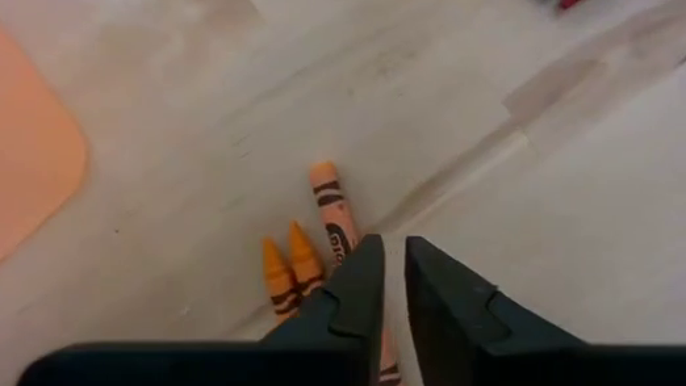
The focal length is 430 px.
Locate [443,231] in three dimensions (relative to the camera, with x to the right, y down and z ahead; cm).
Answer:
(3.2, 1.2, 13.7)

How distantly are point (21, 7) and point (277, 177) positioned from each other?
0.366 ft

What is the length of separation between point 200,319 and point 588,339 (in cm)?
12.7

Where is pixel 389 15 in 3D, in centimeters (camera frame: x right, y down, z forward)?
(1.5, -5.8, 13.6)

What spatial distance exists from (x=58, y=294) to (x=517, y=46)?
0.178 metres

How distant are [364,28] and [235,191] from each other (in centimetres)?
6.9

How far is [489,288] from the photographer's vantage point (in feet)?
0.247

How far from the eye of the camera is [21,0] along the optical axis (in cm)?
15.2

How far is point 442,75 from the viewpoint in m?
0.135

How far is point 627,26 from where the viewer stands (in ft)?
0.418

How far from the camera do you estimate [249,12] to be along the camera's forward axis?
0.142 metres

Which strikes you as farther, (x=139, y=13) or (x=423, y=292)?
(x=139, y=13)

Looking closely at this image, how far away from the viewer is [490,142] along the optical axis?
0.134 meters

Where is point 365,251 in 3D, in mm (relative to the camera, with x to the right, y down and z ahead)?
(5, 13, 94)

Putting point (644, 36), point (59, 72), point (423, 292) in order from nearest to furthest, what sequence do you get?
point (423, 292)
point (644, 36)
point (59, 72)

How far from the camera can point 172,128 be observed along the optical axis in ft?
0.481

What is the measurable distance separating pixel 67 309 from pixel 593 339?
7.00 inches

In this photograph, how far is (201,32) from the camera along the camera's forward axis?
14.4 cm

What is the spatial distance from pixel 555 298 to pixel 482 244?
0.028 m

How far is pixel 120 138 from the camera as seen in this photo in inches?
5.87

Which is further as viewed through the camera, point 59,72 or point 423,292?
point 59,72

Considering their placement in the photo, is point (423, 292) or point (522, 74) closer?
point (423, 292)

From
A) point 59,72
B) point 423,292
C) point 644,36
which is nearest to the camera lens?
point 423,292
